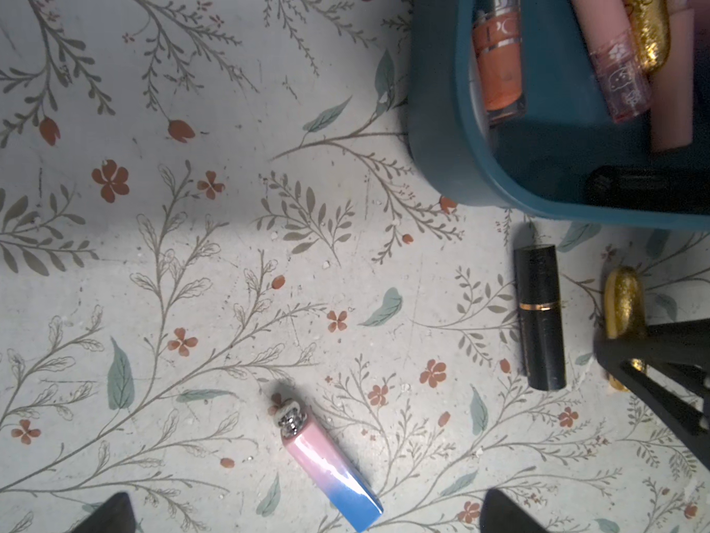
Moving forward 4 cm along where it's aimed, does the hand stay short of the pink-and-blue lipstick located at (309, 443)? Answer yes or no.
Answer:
yes
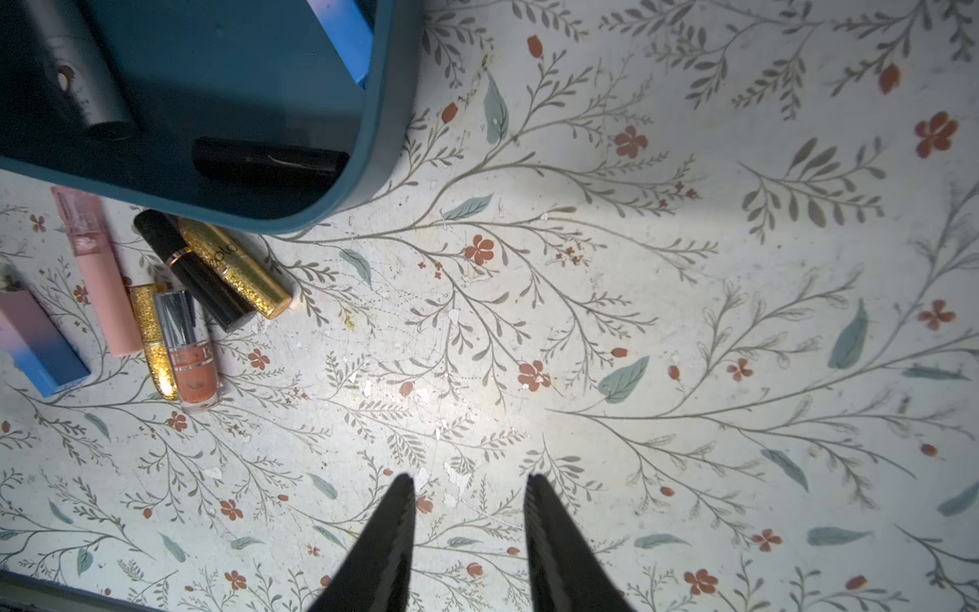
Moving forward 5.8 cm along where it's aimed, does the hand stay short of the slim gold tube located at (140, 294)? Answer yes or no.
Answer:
yes
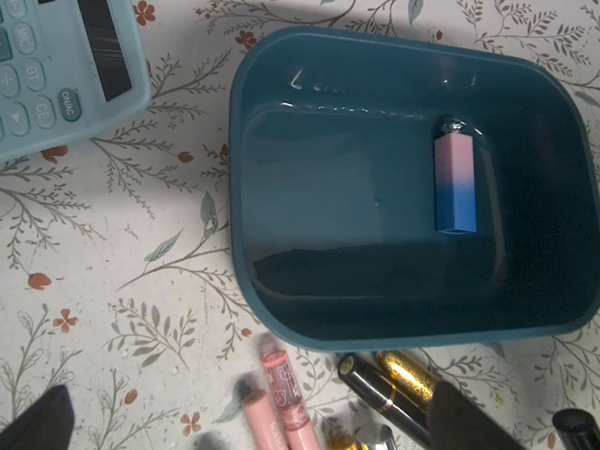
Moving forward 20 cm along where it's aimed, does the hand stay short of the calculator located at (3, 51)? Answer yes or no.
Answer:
no
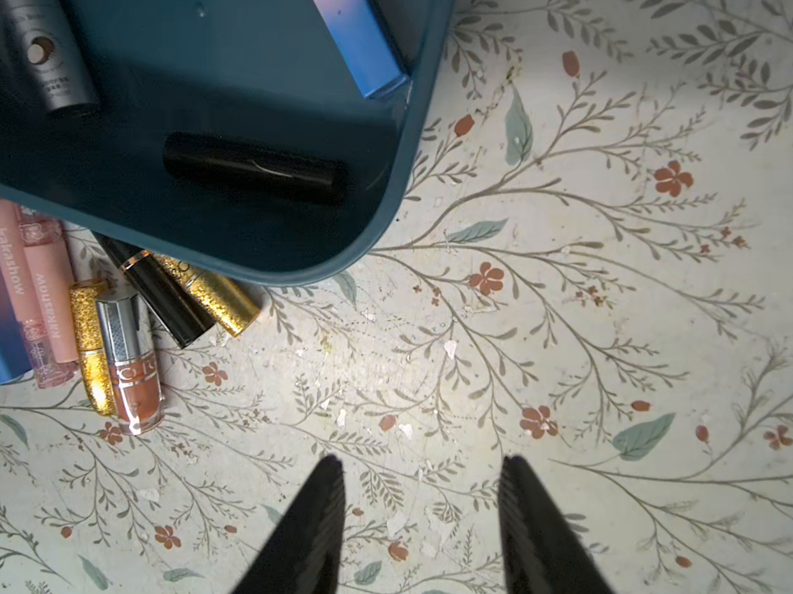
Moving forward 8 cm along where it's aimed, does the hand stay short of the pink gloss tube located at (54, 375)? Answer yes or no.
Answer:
yes
